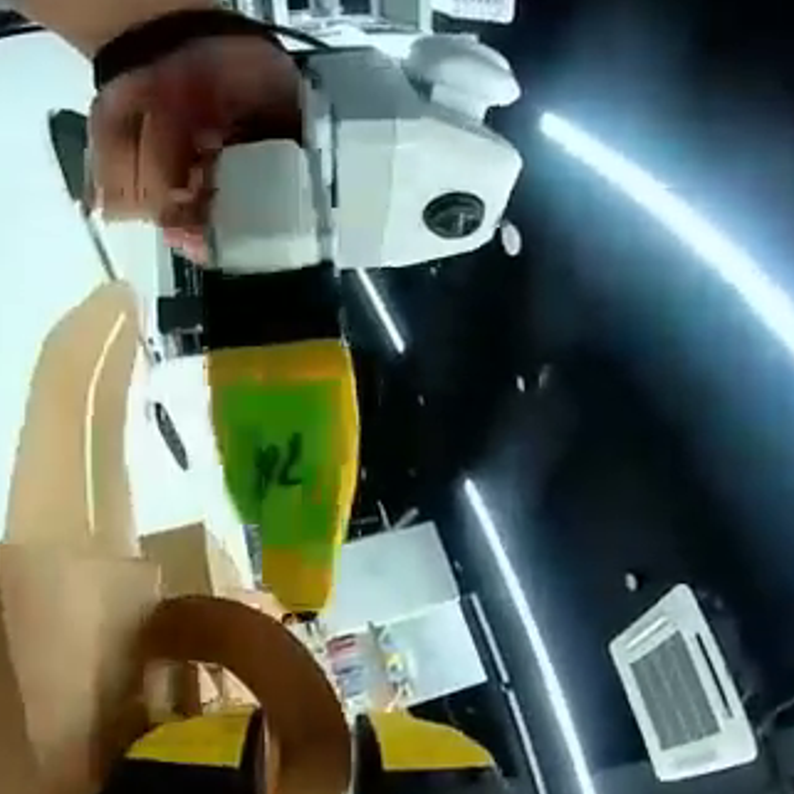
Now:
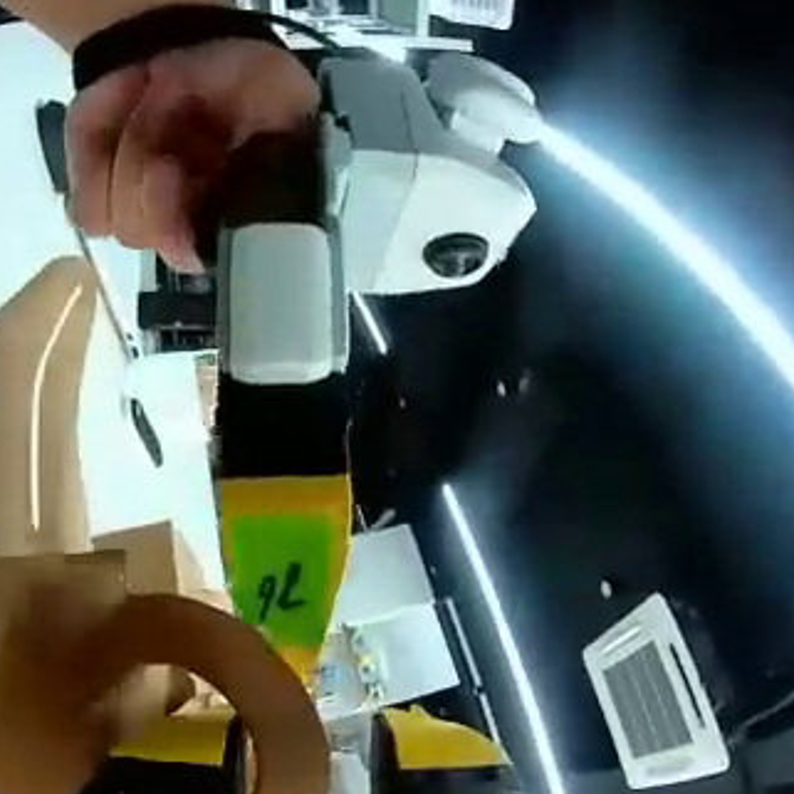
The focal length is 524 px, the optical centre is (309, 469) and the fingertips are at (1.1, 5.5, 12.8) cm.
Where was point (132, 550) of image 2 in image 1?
[168, 550]
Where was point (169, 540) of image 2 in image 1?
[202, 541]
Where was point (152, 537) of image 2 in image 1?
[186, 539]
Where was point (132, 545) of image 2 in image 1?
[168, 546]
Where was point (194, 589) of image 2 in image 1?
[226, 588]
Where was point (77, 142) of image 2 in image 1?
[100, 131]
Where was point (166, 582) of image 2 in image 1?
[201, 582]
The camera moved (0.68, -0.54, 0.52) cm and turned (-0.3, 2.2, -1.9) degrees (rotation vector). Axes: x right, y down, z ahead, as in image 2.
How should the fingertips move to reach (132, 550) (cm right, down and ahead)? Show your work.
Same point in image 1: (168, 550)
Lens distortion: too large to triangulate
Estimated depth ≈ 30.8 cm
Right of the camera ≈ -11.0 cm
Down from the camera ≈ 5.0 cm
Offset = (right, down, depth) - fingertips = (-11.0, 5.0, 30.8) - (1.1, 5.5, 12.8) = (-12.1, -0.5, 18.0) cm
Between the fingers? no
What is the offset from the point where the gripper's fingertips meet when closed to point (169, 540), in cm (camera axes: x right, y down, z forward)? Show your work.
Same point in image 1: (202, 541)
Lens distortion: too large to triangulate
Estimated depth ≈ 31.1 cm
Right of the camera ≈ -8.6 cm
Down from the camera ≈ 4.4 cm
Offset = (right, down, depth) - fingertips = (-8.6, 4.4, 31.1) - (1.1, 5.5, 12.8) = (-9.7, -1.1, 18.3) cm
Between the fingers? no
